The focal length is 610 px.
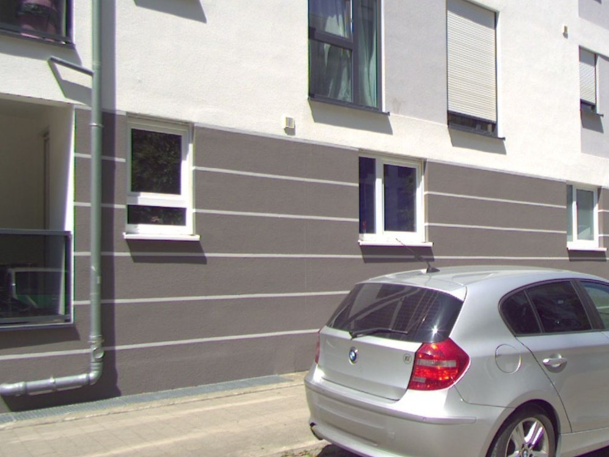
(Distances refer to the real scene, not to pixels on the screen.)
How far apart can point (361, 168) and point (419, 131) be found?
1.16 meters

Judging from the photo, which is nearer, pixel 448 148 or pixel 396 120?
pixel 396 120

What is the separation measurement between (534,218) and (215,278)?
21.3ft

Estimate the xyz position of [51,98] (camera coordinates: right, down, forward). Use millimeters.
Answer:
(-2568, -1282, 6732)

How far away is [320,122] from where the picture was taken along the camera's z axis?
856 centimetres

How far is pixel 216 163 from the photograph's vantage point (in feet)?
25.2

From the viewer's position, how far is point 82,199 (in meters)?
6.83

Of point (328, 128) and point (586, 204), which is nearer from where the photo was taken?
point (328, 128)

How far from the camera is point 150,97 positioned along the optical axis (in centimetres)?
731

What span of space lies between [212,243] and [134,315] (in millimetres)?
1209

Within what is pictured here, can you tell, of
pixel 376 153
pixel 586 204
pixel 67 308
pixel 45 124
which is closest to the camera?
pixel 67 308

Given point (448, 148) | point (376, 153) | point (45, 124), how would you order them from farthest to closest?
point (448, 148)
point (376, 153)
point (45, 124)

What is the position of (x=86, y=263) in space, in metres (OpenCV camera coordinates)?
(-2.27, 0.37, 6.82)

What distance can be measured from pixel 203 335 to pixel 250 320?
65 cm

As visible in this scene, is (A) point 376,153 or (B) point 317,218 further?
(A) point 376,153

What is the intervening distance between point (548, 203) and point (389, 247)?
13.7ft

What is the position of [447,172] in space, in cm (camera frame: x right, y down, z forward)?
(238, -89, 985)

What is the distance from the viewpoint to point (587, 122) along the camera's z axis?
1223cm

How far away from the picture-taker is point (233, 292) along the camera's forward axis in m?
7.70

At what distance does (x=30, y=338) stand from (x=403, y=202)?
18.4 feet

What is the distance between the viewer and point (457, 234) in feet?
32.4

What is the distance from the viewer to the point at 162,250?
23.8ft

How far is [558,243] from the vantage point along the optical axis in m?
11.4
